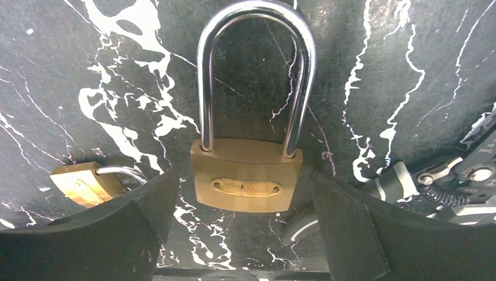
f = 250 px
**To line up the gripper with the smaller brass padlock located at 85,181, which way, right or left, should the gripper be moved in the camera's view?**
Left.

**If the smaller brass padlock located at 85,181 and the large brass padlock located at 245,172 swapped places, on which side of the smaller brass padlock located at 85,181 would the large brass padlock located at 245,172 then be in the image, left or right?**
Left.

